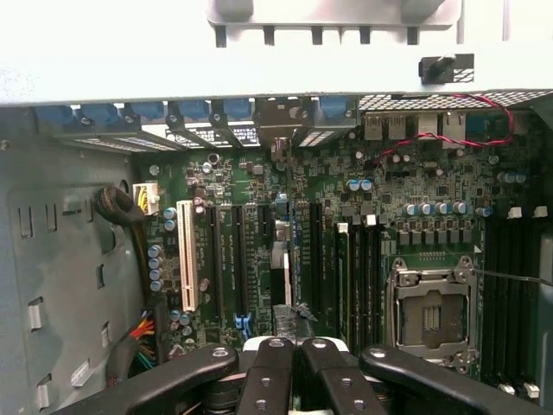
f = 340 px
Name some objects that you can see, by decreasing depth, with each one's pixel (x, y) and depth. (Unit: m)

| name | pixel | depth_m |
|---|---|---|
| black RAM slot | [375, 308] | 0.278 |
| blue capacitor | [185, 319] | 0.272 |
| green motherboard | [370, 252] | 0.272 |
| blue capacitor | [174, 315] | 0.271 |
| black RAM slot | [315, 218] | 0.270 |
| blue plastic clip | [243, 323] | 0.268 |
| blue capacitor | [155, 286] | 0.268 |
| blue capacitor | [155, 274] | 0.267 |
| red and black wire | [508, 138] | 0.267 |
| blue capacitor | [155, 251] | 0.267 |
| blue capacitor | [153, 263] | 0.267 |
| black RAM slot | [238, 212] | 0.266 |
| black RAM slot | [212, 217] | 0.266 |
| blue capacitor | [170, 225] | 0.265 |
| blue capacitor | [169, 213] | 0.264 |
| blue capacitor | [366, 184] | 0.264 |
| blue capacitor | [353, 185] | 0.264 |
| white PCI slot | [185, 217] | 0.259 |

